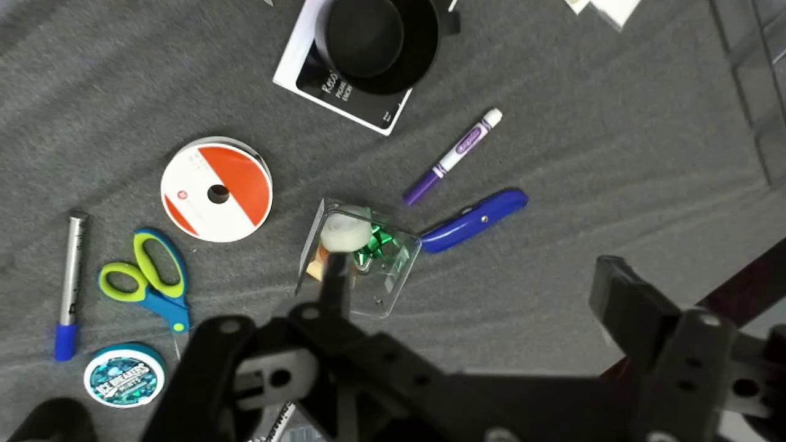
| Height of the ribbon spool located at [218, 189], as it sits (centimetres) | 2.5 |
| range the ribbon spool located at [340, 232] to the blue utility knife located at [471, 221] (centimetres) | 16.4 |
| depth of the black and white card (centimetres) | 41.6 |
